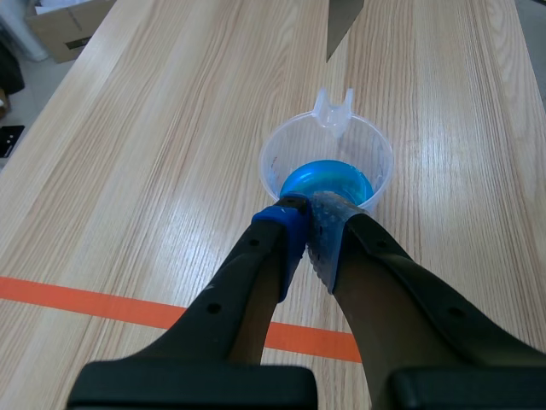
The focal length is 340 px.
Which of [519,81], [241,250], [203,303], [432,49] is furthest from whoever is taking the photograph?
[432,49]

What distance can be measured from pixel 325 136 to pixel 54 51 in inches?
85.66

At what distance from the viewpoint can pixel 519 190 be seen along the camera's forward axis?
296 mm

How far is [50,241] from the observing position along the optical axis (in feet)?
1.119

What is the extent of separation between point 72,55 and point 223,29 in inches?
73.03

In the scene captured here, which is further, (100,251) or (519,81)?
(519,81)

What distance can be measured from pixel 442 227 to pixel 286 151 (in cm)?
15.1

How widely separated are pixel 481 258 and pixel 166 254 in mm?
273

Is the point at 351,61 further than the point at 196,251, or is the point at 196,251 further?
the point at 351,61

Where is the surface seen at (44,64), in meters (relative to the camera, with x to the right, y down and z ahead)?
(-1.324, -0.840, 1.901)

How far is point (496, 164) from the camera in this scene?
312 millimetres

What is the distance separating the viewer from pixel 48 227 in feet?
1.151

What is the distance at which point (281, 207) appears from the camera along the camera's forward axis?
0.107 meters

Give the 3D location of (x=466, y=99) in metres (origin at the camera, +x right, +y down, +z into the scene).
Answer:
(0.204, -0.120, 0.356)

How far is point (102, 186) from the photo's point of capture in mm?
368

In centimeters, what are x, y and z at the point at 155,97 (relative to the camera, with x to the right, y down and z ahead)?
(-15.5, -14.6, 43.1)

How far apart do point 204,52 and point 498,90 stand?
0.367 metres

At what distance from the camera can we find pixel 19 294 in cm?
31.5

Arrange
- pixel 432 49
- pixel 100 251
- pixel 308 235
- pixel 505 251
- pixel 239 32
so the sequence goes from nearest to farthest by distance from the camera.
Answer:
pixel 308 235 < pixel 505 251 < pixel 100 251 < pixel 432 49 < pixel 239 32

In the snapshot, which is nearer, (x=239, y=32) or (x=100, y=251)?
(x=100, y=251)

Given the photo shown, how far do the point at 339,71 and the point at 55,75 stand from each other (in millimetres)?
2016

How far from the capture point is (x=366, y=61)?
1.340 feet

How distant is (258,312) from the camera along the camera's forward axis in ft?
0.257
